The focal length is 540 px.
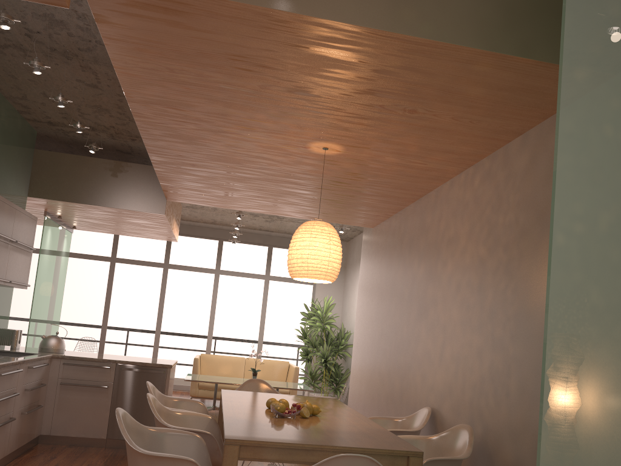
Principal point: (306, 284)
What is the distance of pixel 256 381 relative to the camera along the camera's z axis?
542 cm

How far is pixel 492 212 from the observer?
3.79 meters

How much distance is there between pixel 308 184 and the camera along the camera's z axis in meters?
5.18

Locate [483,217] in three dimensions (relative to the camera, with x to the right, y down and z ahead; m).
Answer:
(1.29, -0.49, 3.91)

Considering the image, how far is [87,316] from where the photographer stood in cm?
1040

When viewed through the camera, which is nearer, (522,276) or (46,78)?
(522,276)

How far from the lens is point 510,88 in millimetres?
2916

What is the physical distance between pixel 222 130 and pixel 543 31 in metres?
2.23

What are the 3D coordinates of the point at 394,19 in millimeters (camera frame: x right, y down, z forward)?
(412, -1242, 2507)

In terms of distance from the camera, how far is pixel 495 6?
2601mm

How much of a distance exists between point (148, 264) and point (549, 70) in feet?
29.9

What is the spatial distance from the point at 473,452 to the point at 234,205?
3.98 meters

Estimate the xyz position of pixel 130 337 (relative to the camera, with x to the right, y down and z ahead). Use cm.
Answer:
(-346, 103, 1050)

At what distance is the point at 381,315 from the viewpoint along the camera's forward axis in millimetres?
6095

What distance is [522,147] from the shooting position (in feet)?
11.4

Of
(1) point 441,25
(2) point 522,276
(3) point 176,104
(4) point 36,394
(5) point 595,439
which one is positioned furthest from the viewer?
(4) point 36,394

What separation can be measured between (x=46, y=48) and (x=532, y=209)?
3847 millimetres

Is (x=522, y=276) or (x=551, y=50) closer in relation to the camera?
(x=551, y=50)

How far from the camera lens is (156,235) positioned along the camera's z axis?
8.08 metres

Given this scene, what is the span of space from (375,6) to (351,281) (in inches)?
327

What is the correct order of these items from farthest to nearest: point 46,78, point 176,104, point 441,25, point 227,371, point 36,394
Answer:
point 227,371 > point 36,394 > point 46,78 > point 176,104 > point 441,25

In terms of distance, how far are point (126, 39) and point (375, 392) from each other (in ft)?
14.4

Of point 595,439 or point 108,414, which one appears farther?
point 108,414
